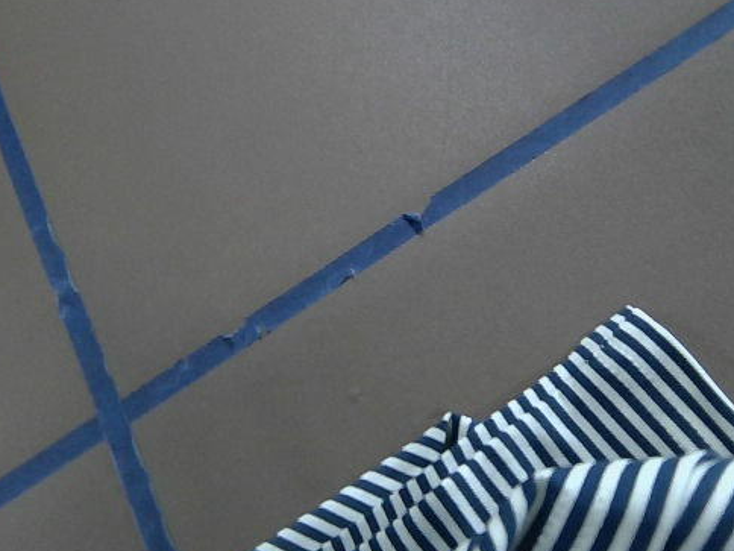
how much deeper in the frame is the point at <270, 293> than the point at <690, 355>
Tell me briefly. It's 5.5 cm deeper.
